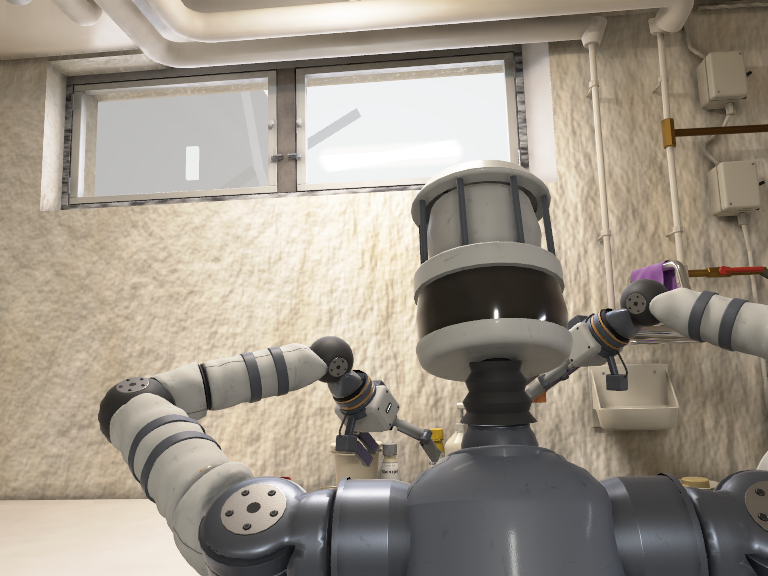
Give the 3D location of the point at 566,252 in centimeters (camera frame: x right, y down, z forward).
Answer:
(46.2, -9.0, 153.3)

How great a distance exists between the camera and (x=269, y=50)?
5.189 ft

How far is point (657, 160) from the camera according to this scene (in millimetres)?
1542

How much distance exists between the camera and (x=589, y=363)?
93.1 cm

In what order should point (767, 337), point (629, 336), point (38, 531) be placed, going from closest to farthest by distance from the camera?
point (767, 337) < point (629, 336) < point (38, 531)

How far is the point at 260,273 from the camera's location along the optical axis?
1603 millimetres

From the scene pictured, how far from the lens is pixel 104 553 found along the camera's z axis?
1.072 m

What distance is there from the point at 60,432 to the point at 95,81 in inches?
40.57

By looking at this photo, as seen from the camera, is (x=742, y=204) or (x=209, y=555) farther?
(x=742, y=204)

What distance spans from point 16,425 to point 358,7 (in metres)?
1.394

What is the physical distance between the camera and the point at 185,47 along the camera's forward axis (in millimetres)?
1599

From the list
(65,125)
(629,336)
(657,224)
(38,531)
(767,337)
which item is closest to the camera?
(767,337)

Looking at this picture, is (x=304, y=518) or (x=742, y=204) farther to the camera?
(x=742, y=204)

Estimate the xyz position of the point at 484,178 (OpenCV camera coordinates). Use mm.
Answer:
(98, -106, 587)

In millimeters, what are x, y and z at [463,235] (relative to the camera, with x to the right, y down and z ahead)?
(74, -49, 561)

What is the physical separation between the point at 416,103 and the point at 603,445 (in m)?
3.205

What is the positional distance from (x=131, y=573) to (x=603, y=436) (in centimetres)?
106.5

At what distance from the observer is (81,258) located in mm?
1658

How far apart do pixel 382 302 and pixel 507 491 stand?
1.095 metres

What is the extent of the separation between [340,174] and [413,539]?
3825 millimetres

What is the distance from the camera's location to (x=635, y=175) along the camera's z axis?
1542 mm

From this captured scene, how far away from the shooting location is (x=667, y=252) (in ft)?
4.951

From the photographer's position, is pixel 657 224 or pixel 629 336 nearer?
pixel 629 336
